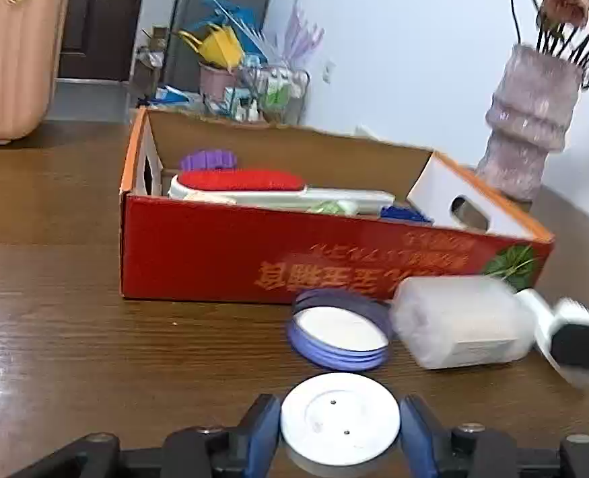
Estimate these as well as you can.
Verify: the spot at (86, 5) has smaller depth from the camera than the spot at (439, 22). (yes/no)
Answer:
No.
Locate a flat white disc and estimate the distance from the camera (m).
Answer:
(340, 427), 0.130 m
Give a pixel on a red box, and its distance along the optical axis in m.
Answer:
(278, 259), 0.314 m
Which object, the spot at (550, 189) or the table seen at (9, 319), has more distance to the camera? Reply in plain English.
Answer:
The spot at (550, 189) sits farther back.
Does the gap between the lens and the spot at (457, 214) exceed 0.21 m? (yes/no)
Answer:
Yes.
